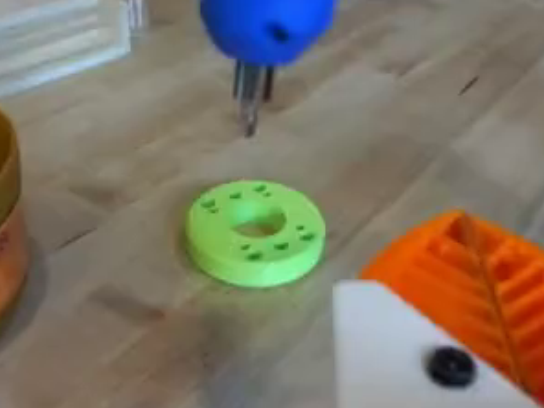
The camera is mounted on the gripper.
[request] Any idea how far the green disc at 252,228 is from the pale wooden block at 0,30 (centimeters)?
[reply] 28.8
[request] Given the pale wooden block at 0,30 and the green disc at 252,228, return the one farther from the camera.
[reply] pale wooden block
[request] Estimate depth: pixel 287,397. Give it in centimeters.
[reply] 34.0
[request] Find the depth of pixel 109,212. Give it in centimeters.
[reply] 45.1
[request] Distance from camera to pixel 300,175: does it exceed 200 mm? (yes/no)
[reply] yes
